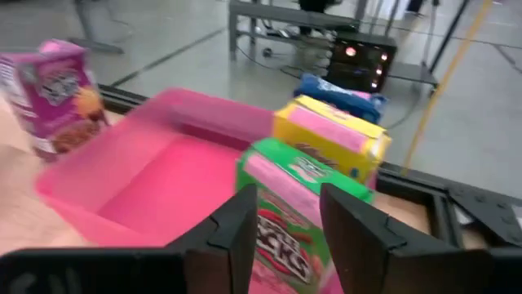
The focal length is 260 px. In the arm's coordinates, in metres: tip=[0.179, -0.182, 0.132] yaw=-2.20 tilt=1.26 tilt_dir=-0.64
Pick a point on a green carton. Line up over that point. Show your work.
Green carton: pixel (289, 220)
Going straight down, the gripper lands: below the picture
Offset right in the picture ≈ 0.006 m
Offset up in the picture ≈ 0.018 m
Picture right, in the arm's axes = (cos(yaw), sin(yaw)) = (cos(-2.20), sin(-2.20)) = (-0.589, -0.808)
Picture up, in the arm's axes = (-sin(yaw), cos(yaw)) = (0.808, -0.589)
Move = offset right · picture right + offset up · picture up = 0.006 · (-0.589, -0.808) + 0.018 · (0.808, -0.589) = (0.011, -0.015) m
Target = tip + move = (0.179, -0.182) + (0.011, -0.015) = (0.190, -0.197) m
Length of the move = √(0.011² + (-0.015)²) = 0.019 m
Lined up before the move (within 0.02 m)? 0.019 < 0.02, so yes
